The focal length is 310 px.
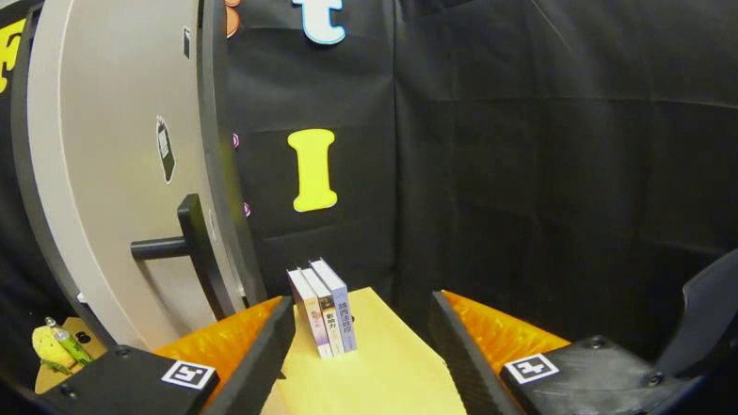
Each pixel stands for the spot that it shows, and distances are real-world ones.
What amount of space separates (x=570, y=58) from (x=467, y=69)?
1.051 ft

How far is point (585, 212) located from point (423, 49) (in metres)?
0.747

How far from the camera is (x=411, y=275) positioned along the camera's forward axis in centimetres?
116.5

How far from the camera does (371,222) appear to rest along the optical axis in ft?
3.736

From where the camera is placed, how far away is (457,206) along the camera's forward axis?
94.6cm

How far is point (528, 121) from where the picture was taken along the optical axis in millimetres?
663

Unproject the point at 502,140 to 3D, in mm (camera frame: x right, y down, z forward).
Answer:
(356, -194, 747)

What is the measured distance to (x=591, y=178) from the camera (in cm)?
56.3

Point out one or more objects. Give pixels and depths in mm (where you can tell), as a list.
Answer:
- light wooden tabletop [370, 392]: 560 mm
- small bottle [76, 350]
- shoe cabinet door [117, 130]

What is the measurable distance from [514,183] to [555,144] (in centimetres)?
17.1

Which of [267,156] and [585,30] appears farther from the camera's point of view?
[267,156]

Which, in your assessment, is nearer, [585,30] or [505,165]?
[585,30]

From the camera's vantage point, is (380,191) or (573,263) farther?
(380,191)

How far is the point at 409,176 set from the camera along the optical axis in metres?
1.077

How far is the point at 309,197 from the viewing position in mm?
1013

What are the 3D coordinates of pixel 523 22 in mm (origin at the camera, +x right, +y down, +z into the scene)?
(393, -504, 555)

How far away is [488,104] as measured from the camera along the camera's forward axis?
0.747 metres

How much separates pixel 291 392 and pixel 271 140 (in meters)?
0.809
